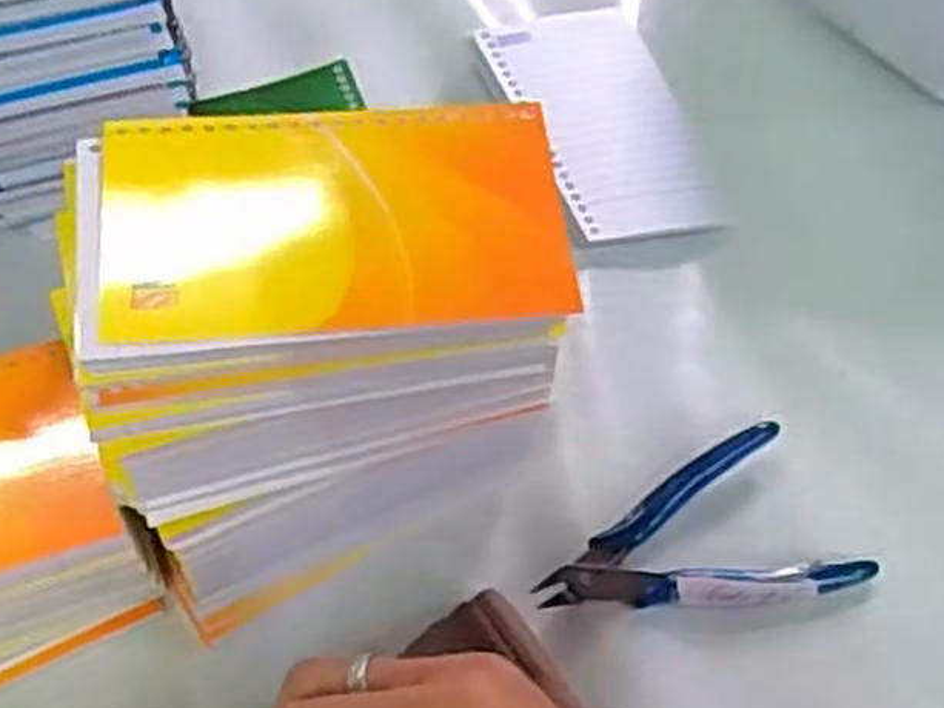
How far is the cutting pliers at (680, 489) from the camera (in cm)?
43.1
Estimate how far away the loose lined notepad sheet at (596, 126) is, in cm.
53.2
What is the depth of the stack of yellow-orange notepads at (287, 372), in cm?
39.2
